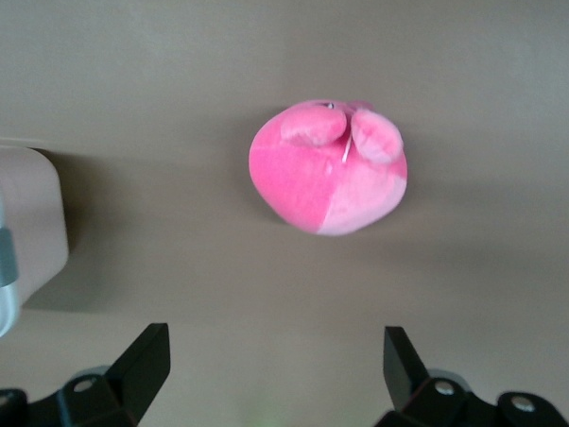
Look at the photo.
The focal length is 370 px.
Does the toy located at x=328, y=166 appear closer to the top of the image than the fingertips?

Yes.

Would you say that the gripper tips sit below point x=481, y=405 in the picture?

No.

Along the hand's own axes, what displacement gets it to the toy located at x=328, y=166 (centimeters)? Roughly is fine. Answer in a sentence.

Expressed in the hand's own frame, the displacement to the toy located at x=328, y=166 is 4 cm right, 7 cm up and 20 cm forward.

